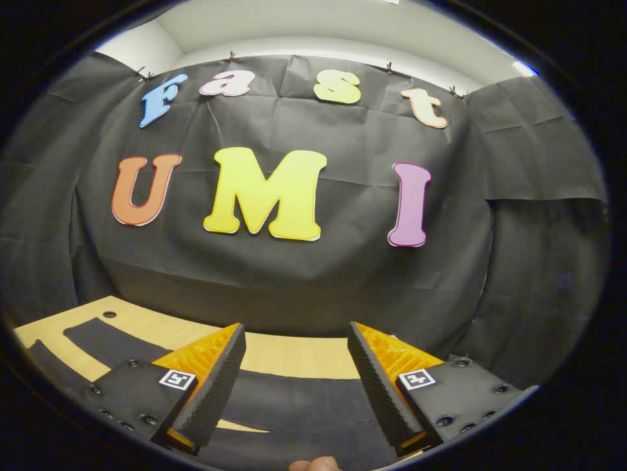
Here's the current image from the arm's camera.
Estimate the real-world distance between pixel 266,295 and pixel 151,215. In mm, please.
Best guess: 493 millimeters.

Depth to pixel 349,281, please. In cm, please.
The camera is 63.2 centimeters from pixel 349,281.

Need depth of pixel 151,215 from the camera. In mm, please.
Its depth is about 540 millimeters.

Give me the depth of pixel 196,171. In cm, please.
Maybe 58.1 centimeters.

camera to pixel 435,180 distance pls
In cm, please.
About 65.3 centimeters.

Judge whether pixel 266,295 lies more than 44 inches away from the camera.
No.

